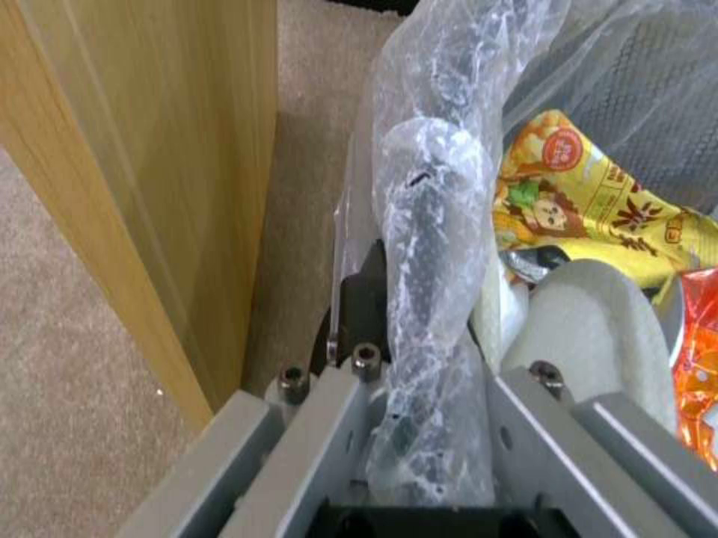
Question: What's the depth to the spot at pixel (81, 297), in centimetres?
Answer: 39

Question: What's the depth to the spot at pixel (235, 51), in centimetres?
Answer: 25

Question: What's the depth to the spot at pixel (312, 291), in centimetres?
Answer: 43

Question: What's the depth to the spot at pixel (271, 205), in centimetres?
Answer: 47

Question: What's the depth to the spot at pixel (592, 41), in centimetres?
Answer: 16

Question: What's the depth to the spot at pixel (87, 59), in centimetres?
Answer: 9

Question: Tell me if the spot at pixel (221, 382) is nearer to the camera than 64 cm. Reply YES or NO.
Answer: YES

